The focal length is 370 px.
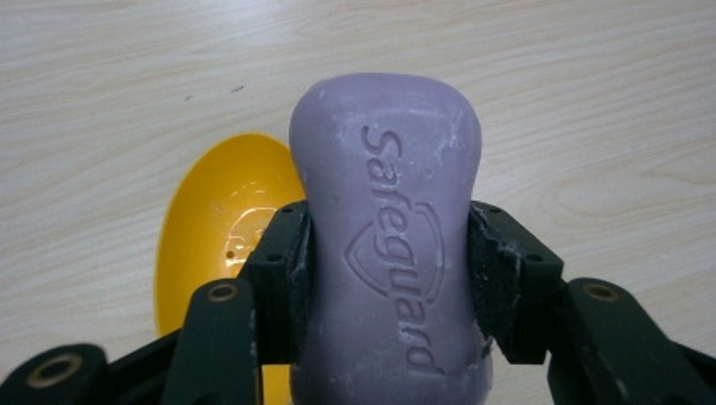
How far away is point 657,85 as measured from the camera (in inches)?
11.01

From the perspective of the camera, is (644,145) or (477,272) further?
(644,145)

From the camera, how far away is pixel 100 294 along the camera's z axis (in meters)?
0.20

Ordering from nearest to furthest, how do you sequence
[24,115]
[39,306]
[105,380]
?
1. [105,380]
2. [39,306]
3. [24,115]

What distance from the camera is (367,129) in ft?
0.26

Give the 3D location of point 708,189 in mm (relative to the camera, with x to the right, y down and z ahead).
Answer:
(245, -9, 255)

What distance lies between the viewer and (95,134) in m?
0.23

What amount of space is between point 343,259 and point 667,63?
1.135ft

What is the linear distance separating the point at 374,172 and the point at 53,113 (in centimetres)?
25.1

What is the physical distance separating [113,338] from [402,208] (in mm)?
193

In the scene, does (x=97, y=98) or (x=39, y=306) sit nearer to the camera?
(x=39, y=306)

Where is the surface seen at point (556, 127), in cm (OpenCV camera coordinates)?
(14.1, -5.4, 25.9)

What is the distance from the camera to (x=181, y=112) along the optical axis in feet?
0.78

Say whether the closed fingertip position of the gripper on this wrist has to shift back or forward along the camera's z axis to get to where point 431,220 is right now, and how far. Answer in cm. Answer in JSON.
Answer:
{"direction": "back", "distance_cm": 3.5}

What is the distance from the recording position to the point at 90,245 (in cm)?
20.6

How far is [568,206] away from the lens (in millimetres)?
240

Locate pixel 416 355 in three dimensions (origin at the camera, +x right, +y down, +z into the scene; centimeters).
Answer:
(1.2, 3.1, 7.4)

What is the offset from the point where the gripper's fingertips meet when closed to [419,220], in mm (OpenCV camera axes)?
(3, -4, -35)

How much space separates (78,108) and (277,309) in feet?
0.80

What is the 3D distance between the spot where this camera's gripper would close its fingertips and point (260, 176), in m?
0.10

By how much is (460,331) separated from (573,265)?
0.19 metres

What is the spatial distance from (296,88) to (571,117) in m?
0.20

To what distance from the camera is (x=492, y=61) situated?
272mm

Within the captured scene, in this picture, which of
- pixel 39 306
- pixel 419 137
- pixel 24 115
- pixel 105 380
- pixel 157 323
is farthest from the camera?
pixel 24 115

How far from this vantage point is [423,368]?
74 mm

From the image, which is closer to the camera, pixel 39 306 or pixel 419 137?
pixel 419 137

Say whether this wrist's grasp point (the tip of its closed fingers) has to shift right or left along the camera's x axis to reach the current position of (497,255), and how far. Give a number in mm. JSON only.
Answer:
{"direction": "right", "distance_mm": 19}
